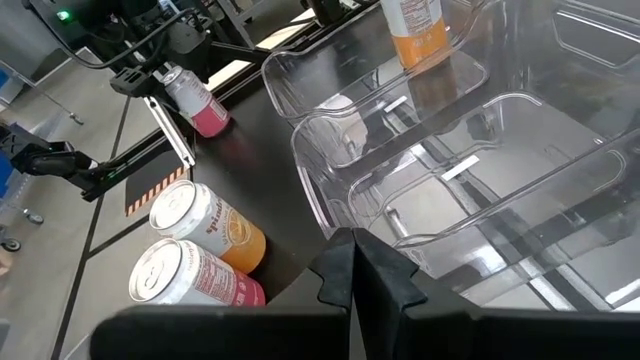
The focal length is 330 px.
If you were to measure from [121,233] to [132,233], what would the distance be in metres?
0.147

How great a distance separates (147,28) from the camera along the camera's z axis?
444 mm

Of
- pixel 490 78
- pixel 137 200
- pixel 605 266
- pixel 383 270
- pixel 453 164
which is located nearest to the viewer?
pixel 383 270

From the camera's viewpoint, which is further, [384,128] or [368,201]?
[384,128]

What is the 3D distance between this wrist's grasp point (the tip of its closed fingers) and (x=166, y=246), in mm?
228

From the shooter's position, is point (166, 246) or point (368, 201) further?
point (368, 201)

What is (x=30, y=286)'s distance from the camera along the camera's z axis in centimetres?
249.0

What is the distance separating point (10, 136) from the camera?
1.907 feet

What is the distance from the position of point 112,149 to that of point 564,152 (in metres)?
3.697

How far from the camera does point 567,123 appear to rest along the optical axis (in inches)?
12.38

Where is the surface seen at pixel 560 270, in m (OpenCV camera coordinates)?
(0.185, 0.068, 0.247)

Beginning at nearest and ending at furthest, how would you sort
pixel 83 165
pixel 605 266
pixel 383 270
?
pixel 383 270, pixel 605 266, pixel 83 165

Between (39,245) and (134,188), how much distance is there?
3.725 feet

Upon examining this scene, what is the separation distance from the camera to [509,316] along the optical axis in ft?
0.113

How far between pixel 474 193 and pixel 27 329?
2.959 meters

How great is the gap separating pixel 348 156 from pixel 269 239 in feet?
0.482

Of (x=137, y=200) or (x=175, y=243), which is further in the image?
(x=137, y=200)

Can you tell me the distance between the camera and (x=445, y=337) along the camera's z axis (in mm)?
44

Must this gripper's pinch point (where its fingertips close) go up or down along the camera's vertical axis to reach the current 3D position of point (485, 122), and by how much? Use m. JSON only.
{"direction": "up", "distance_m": 0.085}

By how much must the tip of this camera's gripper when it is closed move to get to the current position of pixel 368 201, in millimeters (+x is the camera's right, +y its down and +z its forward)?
(44, 4, 260)

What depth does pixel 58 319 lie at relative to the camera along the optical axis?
205.1cm

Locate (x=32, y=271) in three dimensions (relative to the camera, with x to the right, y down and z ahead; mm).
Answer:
(-2352, 732, 2619)

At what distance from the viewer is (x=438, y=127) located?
0.385 m

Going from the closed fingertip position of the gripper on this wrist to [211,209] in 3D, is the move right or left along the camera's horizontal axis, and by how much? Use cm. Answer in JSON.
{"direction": "left", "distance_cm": 11.7}

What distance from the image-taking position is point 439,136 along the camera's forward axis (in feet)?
1.234

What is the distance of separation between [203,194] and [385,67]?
0.342m

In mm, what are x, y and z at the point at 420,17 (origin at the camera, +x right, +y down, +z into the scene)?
(119, -197, 385)
